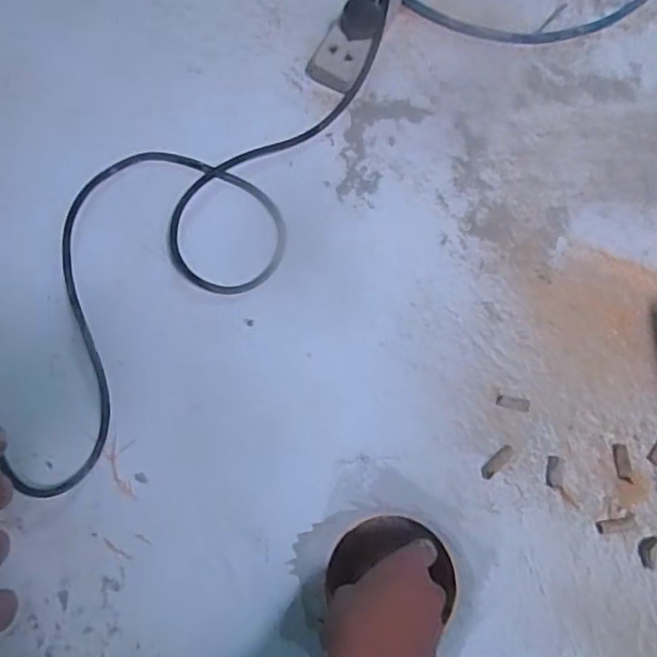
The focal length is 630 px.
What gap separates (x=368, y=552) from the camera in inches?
19.75

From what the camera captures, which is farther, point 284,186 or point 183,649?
point 284,186

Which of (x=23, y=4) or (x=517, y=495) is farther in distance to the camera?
(x=23, y=4)

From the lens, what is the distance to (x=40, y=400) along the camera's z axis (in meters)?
0.535

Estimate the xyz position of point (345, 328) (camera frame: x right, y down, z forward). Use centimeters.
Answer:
(1.5, 0.0, 54.0)

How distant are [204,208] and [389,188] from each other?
16.6 centimetres

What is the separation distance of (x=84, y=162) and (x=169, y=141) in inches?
3.27

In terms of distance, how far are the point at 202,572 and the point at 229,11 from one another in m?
0.516

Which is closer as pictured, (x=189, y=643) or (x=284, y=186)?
(x=189, y=643)

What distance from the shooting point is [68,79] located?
60.7 centimetres

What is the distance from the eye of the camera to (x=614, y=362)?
53.2 cm

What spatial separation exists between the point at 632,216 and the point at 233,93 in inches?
14.90

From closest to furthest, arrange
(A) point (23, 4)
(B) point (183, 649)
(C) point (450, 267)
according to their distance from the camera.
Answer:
(B) point (183, 649), (C) point (450, 267), (A) point (23, 4)

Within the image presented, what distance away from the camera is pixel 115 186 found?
572 millimetres

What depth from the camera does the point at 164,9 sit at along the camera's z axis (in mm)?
616

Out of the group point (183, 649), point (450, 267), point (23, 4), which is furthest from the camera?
point (23, 4)

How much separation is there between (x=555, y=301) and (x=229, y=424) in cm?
29.8

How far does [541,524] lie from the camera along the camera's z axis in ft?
1.644

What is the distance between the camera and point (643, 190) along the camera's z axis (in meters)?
0.568

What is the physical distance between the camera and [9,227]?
0.576 m

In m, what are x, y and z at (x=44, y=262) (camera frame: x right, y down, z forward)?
(-0.251, -0.058, 0.559)

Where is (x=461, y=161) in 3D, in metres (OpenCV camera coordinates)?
(0.122, -0.152, 0.577)

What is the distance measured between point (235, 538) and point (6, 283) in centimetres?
30.3
